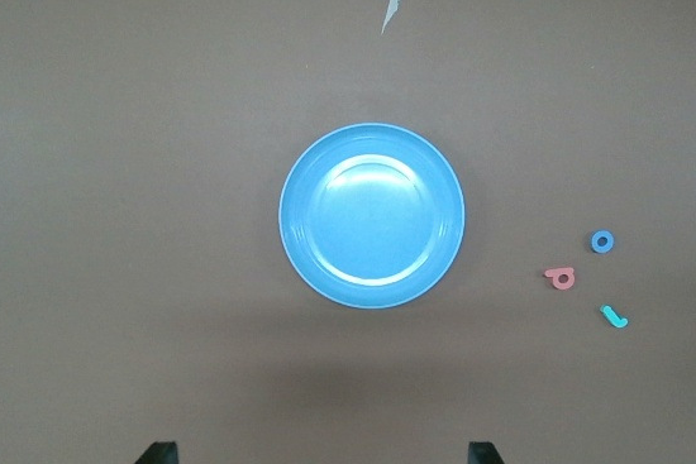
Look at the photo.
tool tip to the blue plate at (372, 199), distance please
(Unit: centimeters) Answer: 39.9 cm
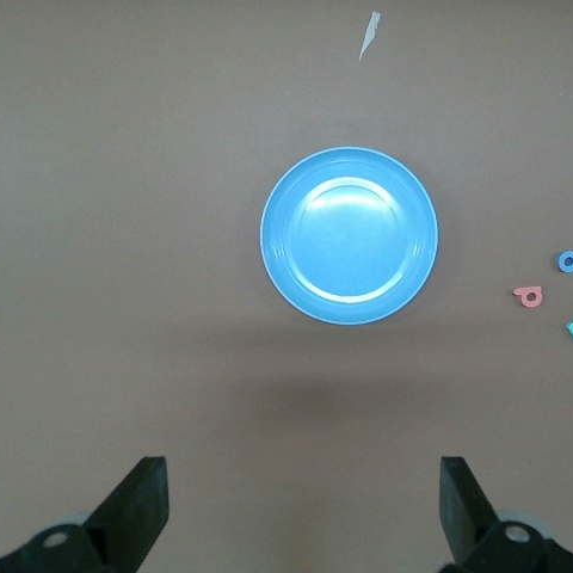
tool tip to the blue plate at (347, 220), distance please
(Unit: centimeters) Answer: 39.5 cm
